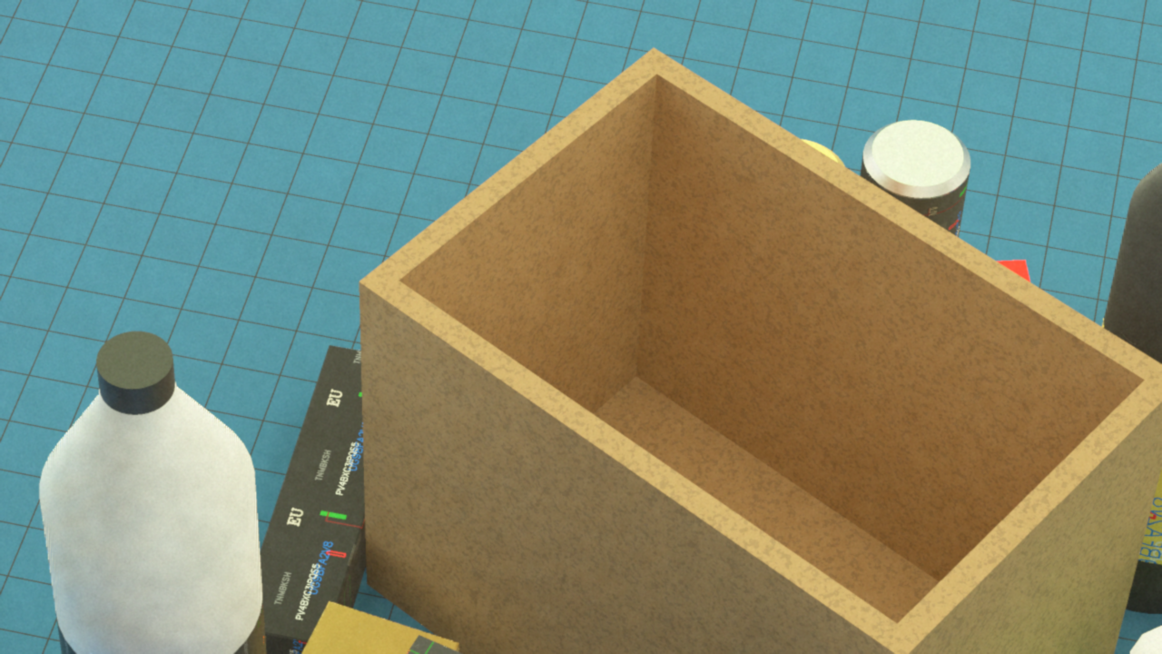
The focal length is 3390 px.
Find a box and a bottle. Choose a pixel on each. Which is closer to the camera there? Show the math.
Box: at (318, 511), depth ≈ 162.6 cm
Bottle: at (152, 518), depth ≈ 135.3 cm
Depths: 135.3 < 162.6
Closer to the camera: bottle
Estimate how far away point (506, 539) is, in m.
1.527
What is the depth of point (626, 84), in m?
1.569
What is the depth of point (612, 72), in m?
1.888
